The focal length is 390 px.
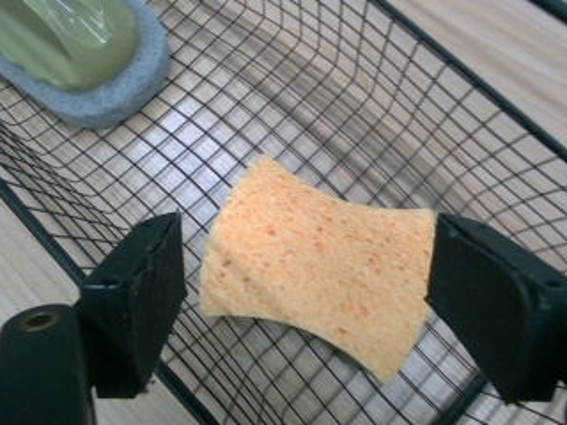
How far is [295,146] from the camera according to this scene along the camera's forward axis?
0.690 ft

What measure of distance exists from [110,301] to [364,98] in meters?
0.187

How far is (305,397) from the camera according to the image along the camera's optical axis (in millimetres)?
181

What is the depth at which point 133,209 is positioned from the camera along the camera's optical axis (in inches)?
7.88

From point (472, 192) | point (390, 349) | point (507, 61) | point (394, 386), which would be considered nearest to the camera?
point (390, 349)

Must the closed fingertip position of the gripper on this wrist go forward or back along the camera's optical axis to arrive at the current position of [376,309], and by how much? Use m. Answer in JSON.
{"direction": "forward", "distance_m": 0.051}

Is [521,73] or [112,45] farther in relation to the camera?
[521,73]

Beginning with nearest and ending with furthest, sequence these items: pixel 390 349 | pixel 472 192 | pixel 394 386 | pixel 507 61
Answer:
pixel 390 349 → pixel 394 386 → pixel 472 192 → pixel 507 61

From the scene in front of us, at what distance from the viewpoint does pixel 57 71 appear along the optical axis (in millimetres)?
189

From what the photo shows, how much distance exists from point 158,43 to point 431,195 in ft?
0.546

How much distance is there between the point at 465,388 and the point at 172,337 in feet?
0.463

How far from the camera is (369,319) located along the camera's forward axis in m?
0.162

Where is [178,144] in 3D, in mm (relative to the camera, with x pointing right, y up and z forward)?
(-58, 38, 210)

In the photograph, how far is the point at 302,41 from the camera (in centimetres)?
22.5

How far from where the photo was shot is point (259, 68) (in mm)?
221

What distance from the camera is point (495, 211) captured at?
0.204 m

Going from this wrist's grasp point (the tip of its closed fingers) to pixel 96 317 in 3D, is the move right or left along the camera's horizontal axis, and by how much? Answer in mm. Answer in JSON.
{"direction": "left", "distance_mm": 38}

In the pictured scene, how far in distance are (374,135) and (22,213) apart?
167 mm

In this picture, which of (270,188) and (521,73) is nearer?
(270,188)

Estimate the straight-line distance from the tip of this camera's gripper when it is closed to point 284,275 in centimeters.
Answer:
5.7

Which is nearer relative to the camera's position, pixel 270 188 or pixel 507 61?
pixel 270 188

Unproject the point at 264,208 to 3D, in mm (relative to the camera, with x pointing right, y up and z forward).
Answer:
(-8, 2, 173)

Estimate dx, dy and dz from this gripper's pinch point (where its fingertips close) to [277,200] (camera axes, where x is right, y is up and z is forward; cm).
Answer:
(-0.9, 1.2, 6.1)

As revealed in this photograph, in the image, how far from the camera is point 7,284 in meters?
0.192

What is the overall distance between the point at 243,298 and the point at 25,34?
0.565ft

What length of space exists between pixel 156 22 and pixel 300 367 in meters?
0.196

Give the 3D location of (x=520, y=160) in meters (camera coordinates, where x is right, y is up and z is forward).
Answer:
(0.128, 0.028, 0.211)
